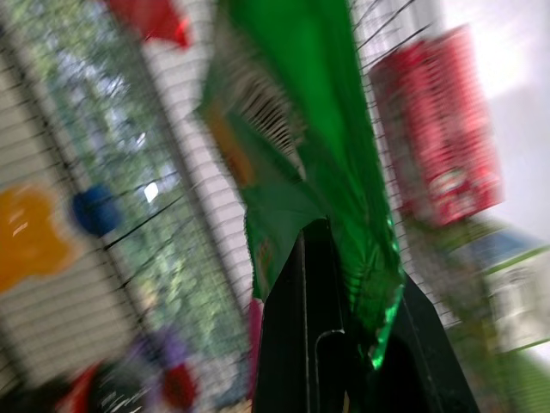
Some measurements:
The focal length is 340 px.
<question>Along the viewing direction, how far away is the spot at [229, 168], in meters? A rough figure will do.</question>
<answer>The depth is 0.16 m.</answer>
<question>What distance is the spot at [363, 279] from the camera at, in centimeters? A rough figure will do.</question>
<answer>It's roughly 7 cm from the lens.</answer>
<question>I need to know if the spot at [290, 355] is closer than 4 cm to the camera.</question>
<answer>no</answer>
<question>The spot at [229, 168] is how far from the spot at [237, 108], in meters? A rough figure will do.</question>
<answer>About 0.04 m.</answer>
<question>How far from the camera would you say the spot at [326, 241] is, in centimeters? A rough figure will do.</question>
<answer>About 7 cm from the camera.</answer>
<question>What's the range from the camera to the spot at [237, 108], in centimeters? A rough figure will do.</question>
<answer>I'd estimate 12 cm.</answer>
